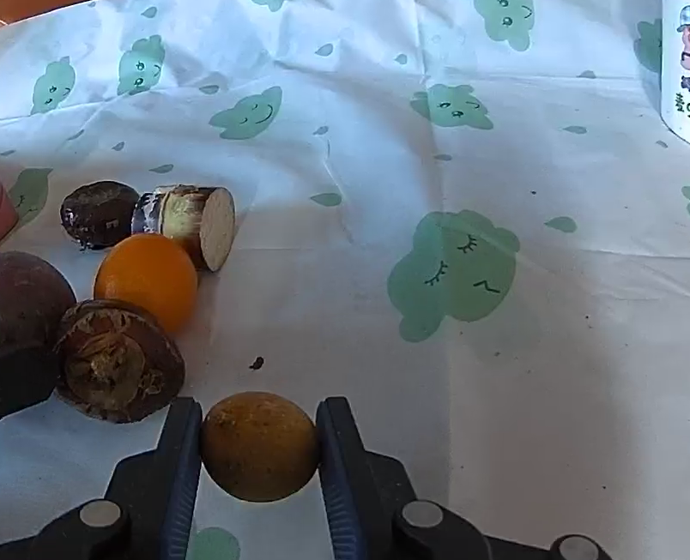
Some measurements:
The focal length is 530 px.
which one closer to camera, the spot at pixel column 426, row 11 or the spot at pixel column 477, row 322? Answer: spot at pixel column 477, row 322
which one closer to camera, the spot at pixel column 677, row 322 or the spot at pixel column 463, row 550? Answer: spot at pixel column 463, row 550
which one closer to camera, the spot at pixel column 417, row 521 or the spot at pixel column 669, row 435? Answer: spot at pixel column 417, row 521
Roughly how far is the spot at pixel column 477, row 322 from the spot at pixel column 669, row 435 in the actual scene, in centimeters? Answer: 7.5
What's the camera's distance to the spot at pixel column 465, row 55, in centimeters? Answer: 33.9
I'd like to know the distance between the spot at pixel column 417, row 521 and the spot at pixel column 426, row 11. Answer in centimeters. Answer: 35.2
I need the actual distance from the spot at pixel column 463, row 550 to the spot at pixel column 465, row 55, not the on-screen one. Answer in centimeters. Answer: 33.9
